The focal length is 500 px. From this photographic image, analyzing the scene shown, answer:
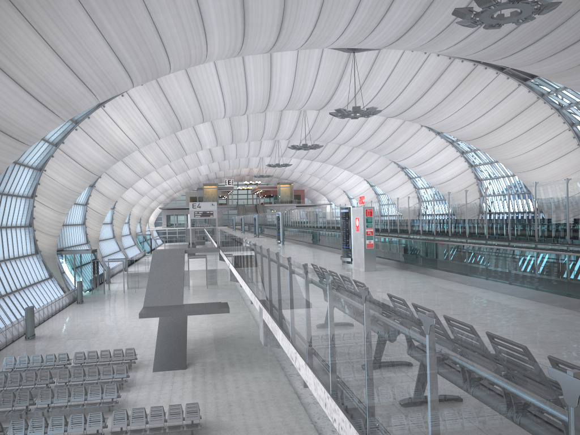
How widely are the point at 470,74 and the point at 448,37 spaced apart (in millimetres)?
13582

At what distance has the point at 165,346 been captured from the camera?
23.7m

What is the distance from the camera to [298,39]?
2818 centimetres

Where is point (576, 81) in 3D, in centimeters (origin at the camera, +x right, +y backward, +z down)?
(1890, -3310, -898)

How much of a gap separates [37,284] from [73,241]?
15195 millimetres

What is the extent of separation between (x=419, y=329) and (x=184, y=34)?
24056mm

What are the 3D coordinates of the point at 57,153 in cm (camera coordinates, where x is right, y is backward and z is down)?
(-1754, -3789, -485)

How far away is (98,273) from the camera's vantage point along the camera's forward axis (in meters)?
46.2

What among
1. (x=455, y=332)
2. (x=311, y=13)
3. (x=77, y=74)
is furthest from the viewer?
(x=311, y=13)

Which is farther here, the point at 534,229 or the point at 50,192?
the point at 50,192

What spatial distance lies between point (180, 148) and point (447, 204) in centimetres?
4860

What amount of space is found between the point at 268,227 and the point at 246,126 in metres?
20.6

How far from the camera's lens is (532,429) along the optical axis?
67.1 inches

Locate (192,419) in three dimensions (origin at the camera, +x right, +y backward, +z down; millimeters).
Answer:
(-2983, -15337, 6166)

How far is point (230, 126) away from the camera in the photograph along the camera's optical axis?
193 feet

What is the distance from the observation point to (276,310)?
7.45 m

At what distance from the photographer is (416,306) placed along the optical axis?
372cm

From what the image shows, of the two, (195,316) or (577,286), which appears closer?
(577,286)

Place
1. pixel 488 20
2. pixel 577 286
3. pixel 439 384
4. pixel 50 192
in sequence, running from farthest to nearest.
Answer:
1. pixel 50 192
2. pixel 488 20
3. pixel 577 286
4. pixel 439 384

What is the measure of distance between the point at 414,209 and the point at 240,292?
30458 mm

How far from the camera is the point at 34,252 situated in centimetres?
3990

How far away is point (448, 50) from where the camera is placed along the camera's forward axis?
31870mm

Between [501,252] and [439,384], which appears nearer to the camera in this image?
[439,384]
